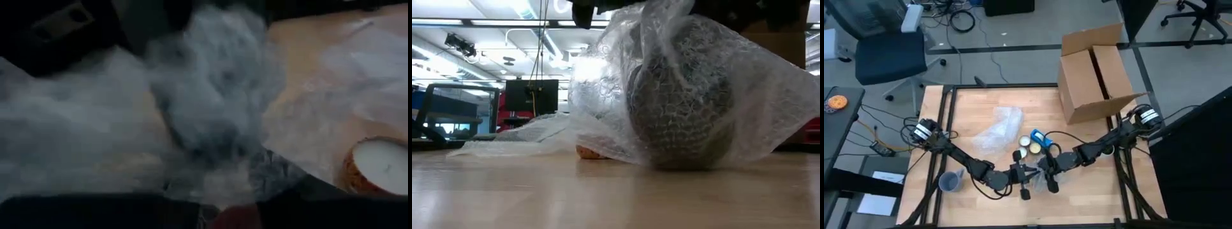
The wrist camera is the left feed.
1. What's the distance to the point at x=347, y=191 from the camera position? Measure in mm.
From the lens, the point at x=347, y=191 is about 198 millimetres away.
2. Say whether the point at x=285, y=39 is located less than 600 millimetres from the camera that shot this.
yes
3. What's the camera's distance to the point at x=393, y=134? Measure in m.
The range from the camera to the point at x=393, y=134 is 0.227 metres.
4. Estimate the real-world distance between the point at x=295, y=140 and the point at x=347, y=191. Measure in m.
A straight line from the point at x=295, y=140 to the point at x=347, y=191 would be 0.073 metres long.
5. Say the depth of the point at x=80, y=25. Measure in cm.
From the viewpoint of this photo, the point at x=80, y=25 is 9.7 centimetres away.
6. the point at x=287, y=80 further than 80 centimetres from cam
no
